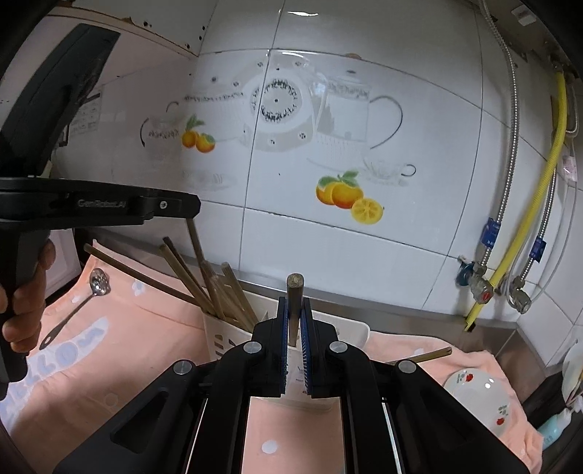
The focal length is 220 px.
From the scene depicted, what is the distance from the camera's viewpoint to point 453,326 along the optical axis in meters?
0.316

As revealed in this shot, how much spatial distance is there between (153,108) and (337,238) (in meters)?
0.388

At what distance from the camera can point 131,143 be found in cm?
31.2

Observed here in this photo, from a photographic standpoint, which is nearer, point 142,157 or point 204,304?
point 204,304

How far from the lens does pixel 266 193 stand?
1.026 feet

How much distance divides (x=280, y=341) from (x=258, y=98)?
30.4cm

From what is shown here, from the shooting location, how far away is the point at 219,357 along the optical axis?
26.1cm

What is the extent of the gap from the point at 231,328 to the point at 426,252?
296mm

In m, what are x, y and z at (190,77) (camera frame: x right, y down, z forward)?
(-0.160, -0.272, 0.254)

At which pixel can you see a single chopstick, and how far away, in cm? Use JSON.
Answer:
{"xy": [294, 303], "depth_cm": 10.7}

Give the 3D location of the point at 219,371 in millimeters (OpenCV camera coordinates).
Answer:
(-24, 41, 63)

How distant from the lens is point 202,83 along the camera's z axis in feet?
0.844

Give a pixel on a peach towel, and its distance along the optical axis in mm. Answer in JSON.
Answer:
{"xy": [128, 328], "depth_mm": 315}

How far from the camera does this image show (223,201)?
32.9 cm

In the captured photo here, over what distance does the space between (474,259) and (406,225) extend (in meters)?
0.152

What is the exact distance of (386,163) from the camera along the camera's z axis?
0.266 metres

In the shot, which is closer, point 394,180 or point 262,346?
point 262,346

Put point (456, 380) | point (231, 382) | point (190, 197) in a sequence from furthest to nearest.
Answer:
point (456, 380), point (190, 197), point (231, 382)

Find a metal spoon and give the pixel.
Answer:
[98, 282]

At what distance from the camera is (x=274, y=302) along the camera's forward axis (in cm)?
27.3

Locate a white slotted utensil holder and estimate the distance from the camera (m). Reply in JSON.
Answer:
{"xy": [226, 339], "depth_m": 0.234}
